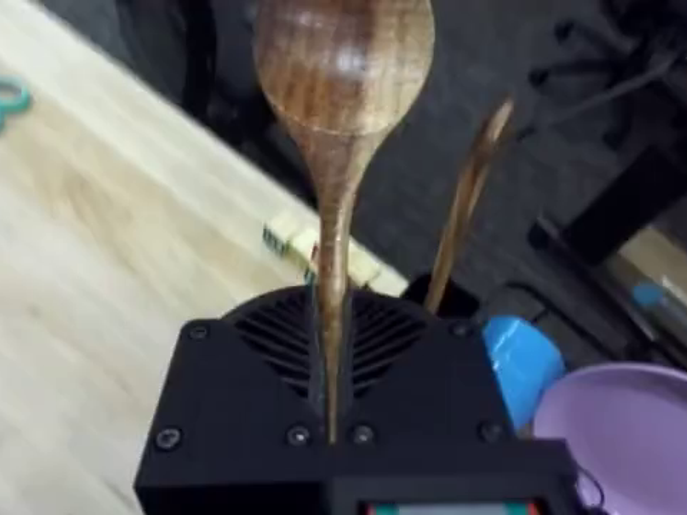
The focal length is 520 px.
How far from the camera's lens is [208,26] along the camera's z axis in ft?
3.198

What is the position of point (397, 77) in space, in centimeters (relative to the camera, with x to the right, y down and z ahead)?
(2.0, -6.6, 19.3)

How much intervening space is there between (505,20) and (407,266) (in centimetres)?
146.8

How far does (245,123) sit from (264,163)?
495mm

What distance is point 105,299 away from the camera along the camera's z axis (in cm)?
47.8

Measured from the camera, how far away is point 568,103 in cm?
220.0

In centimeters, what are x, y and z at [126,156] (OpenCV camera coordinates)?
(-23.6, -11.0, 56.1)

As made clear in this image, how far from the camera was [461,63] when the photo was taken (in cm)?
218.7

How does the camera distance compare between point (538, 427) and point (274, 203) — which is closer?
point (538, 427)

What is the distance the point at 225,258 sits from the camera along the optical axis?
20.74 inches

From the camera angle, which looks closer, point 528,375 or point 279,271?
point 528,375

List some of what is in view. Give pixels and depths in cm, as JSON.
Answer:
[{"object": "blue cup", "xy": [520, 365], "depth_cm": 43.0}, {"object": "purple plate", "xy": [663, 437], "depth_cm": 41.6}]

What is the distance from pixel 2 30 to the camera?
0.607 meters

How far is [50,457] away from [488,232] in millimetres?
1554

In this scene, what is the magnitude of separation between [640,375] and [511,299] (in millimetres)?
1292

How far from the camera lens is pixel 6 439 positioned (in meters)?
0.404

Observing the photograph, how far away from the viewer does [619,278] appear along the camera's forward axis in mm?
1700

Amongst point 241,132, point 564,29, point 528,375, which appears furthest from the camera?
point 564,29
